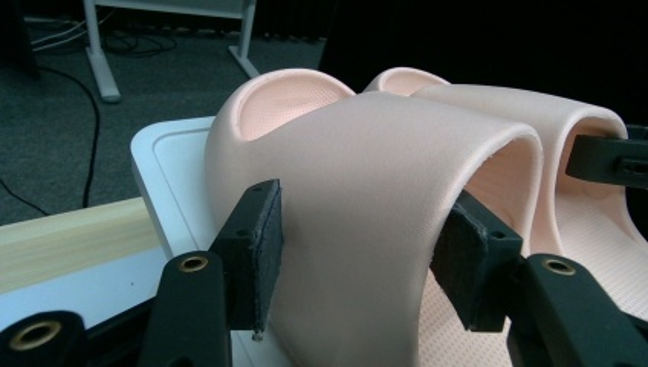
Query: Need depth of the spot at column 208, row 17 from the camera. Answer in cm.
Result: 206.5 centimeters from the camera.
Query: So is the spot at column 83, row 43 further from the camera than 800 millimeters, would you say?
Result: Yes.
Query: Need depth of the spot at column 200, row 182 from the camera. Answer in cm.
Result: Somewhere near 15.6 centimeters.
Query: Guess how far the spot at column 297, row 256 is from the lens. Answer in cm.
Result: 9.5 centimeters.
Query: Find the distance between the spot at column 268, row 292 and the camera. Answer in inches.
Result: I'd say 3.1 inches.
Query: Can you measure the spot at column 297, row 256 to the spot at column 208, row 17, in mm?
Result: Looks like 2350 millimeters.
